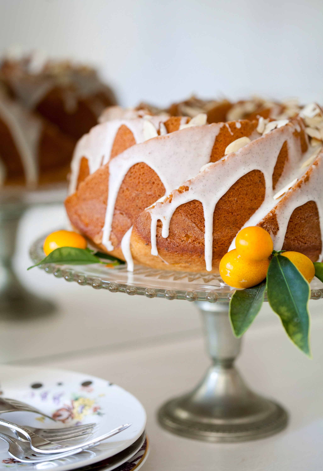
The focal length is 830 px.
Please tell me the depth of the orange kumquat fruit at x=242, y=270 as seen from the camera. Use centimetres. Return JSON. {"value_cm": 56.2}
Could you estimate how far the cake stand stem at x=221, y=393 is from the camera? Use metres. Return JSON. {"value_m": 0.724}
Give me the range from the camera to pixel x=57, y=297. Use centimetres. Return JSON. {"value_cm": 91.8}
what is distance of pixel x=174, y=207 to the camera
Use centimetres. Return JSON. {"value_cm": 60.2}
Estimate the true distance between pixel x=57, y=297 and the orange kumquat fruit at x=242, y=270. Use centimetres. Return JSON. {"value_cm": 39.6}
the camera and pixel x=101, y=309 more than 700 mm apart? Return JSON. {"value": true}
